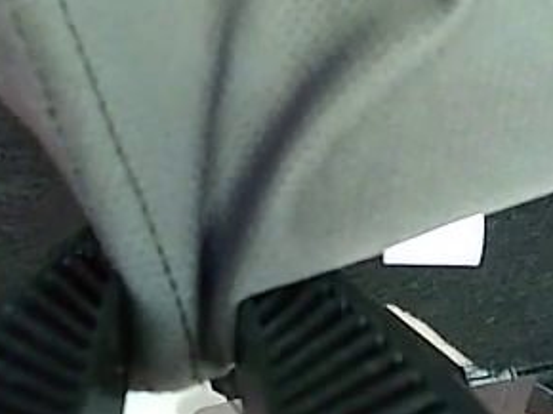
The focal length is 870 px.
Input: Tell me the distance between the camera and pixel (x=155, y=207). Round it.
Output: The depth is 6in.
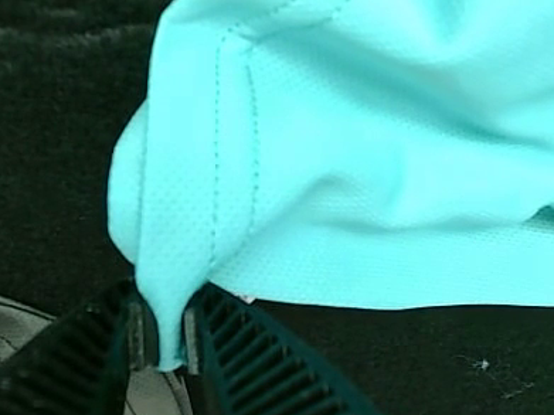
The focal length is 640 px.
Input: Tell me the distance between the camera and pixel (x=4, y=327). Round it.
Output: The depth is 7in.
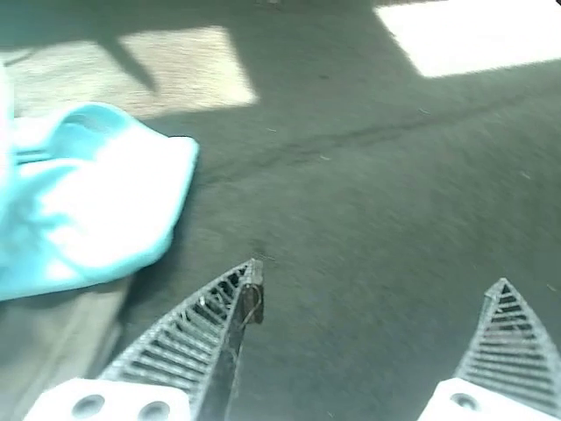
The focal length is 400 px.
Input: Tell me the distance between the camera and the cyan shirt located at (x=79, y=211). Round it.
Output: The depth is 8in.
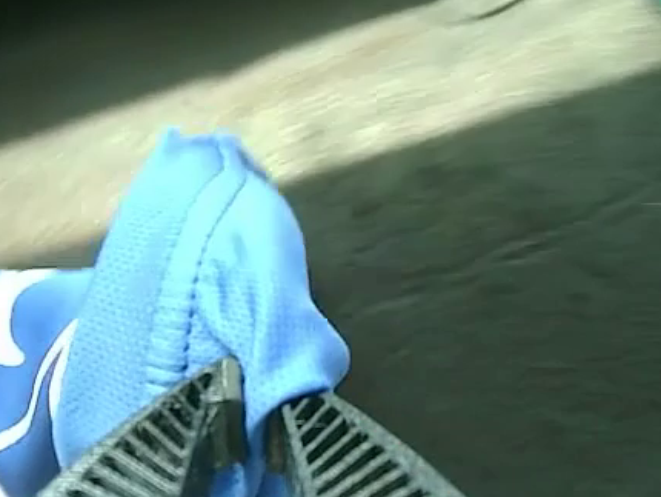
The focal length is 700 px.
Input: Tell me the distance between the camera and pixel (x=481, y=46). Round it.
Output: The depth is 13in.
